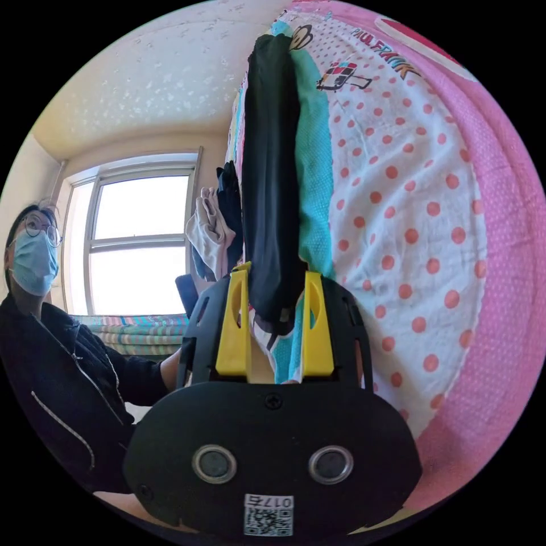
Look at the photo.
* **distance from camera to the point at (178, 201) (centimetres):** 128.1
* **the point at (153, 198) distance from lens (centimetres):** 118.1
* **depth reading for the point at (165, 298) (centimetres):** 128.5
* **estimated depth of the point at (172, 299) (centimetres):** 130.7
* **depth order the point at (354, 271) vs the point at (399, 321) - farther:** point at (354, 271)
